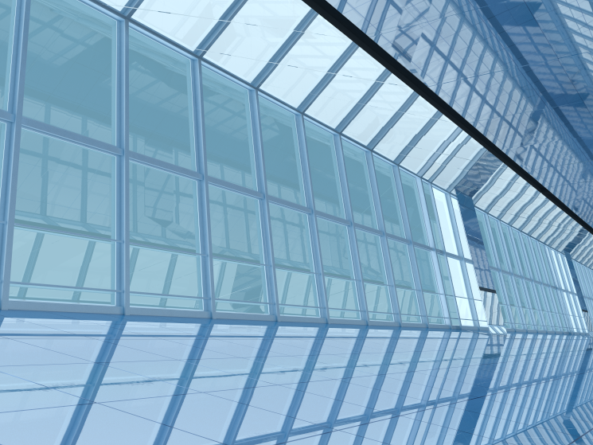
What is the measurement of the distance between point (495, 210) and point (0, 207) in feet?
71.1

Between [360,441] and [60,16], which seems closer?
[360,441]

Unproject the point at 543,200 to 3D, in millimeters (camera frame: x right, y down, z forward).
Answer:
(6507, -633, 18404)

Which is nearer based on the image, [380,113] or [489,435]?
[489,435]

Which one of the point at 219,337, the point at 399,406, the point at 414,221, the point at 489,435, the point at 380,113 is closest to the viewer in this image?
the point at 489,435

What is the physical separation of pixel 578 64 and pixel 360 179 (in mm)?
32218

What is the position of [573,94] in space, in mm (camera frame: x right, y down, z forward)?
(4077, -1858, 9866)

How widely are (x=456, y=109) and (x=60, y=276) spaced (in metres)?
45.2

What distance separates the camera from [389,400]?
5.82m

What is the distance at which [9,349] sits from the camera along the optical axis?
542 centimetres

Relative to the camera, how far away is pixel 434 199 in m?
23.0

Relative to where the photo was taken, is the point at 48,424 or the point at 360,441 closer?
the point at 48,424

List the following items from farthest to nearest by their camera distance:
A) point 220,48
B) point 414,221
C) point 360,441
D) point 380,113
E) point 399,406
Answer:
point 414,221 > point 380,113 > point 220,48 > point 399,406 > point 360,441

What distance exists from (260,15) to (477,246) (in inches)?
666

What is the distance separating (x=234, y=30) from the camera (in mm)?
9208

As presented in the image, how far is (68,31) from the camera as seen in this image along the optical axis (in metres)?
54.0

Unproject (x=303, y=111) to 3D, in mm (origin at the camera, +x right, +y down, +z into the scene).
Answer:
(170, -2515, 15491)

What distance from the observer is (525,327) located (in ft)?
99.8

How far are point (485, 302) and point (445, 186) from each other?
12.1 ft

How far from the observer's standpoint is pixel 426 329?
61.1 feet

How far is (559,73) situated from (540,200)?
1014 cm

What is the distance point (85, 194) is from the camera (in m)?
51.0

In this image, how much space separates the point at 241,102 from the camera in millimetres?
46376
